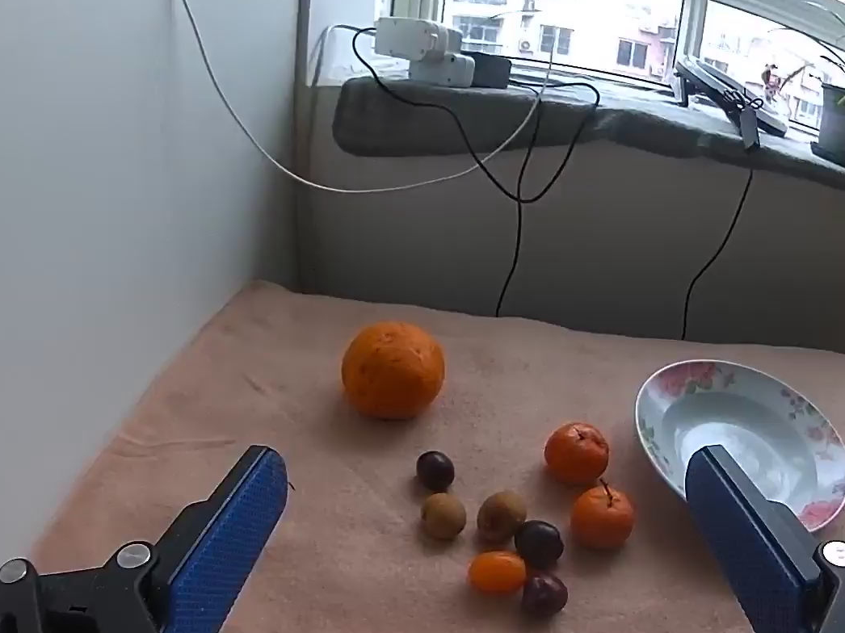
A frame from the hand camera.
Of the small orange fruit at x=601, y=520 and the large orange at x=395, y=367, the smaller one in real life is the small orange fruit.
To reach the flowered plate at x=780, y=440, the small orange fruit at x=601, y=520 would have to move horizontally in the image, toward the right.
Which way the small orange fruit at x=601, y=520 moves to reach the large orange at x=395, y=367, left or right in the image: left.
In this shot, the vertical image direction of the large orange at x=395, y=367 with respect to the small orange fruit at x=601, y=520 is up.
